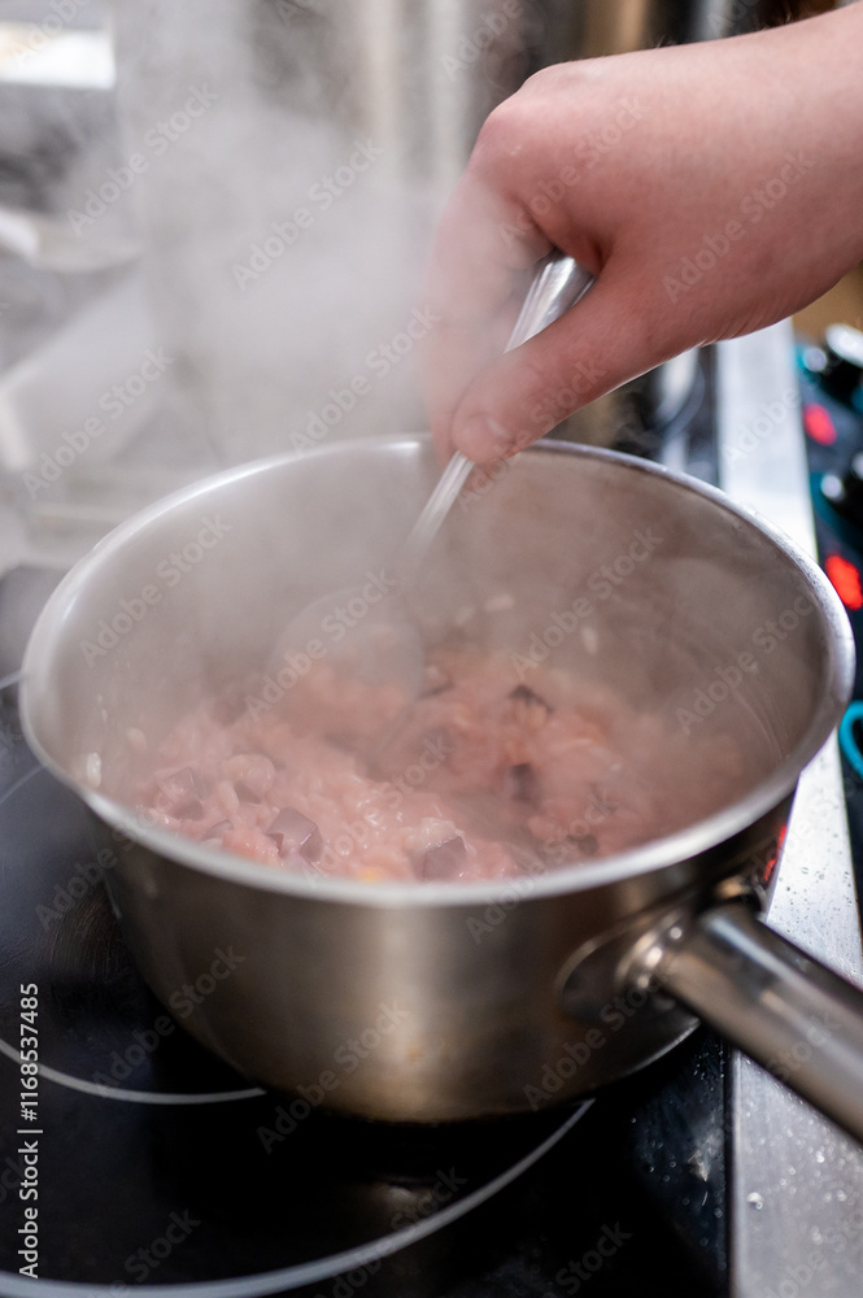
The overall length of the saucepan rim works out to 20 cm.
